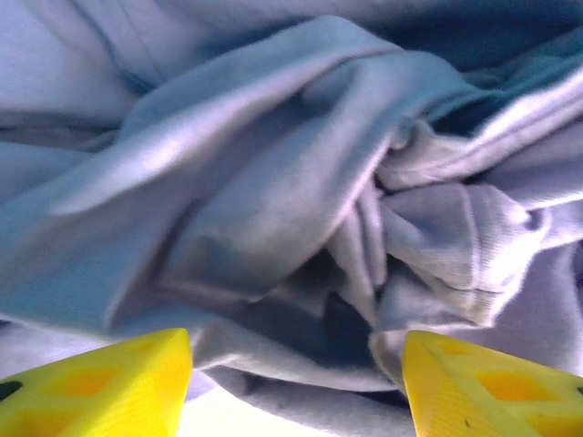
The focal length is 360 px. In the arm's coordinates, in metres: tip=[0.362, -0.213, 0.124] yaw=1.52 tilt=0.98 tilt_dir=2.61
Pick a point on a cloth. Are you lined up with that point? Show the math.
Cloth: at (301, 182)
Where the gripper would land, going straight down: (254, 348)
Error right in the image ≈ -0.003 m
Error up in the image ≈ 0.044 m
Image right, in the arm's axes = (cos(yaw), sin(yaw)) = (cos(1.52), sin(1.52)) = (0.051, 0.999)
Image up, in the arm's axes = (-sin(yaw), cos(yaw)) = (-0.999, 0.051)
Move = error right * image right + error up * image up = -0.003 * (0.051, 0.999) + 0.044 * (-0.999, 0.051) = (-0.044, -0.001) m
New position = tip + move = (0.362, -0.213) + (-0.044, -0.001) = (0.318, -0.214) m
Distance to move = sqrt((-0.044)^2 + (-0.001)^2) = 0.044 m
Lined up (within 0.02 m)? 0.044 >= 0.02, so no
